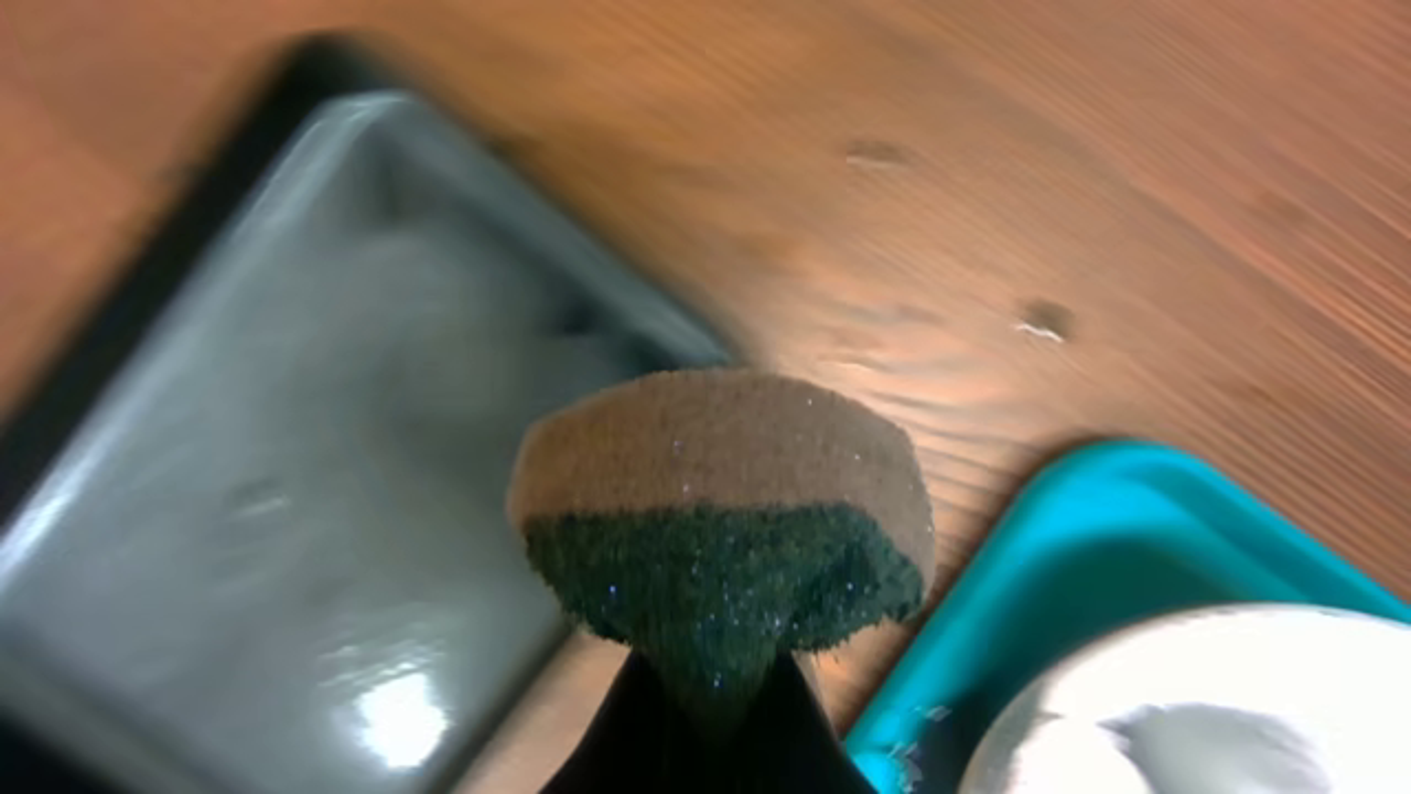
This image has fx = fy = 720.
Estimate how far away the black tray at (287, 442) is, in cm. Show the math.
Actual size: about 20.1 cm
Edges: (78, 341), (525, 685)
Apparent size = sqrt((525 - 78)^2 + (685 - 341)^2) = 564 px
Distance = focal length * actual size / apparent size = 720 * 20.1 / 564 = 25.7 cm
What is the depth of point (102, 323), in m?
0.25
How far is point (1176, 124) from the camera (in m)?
0.26
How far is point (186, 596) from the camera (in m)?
0.26
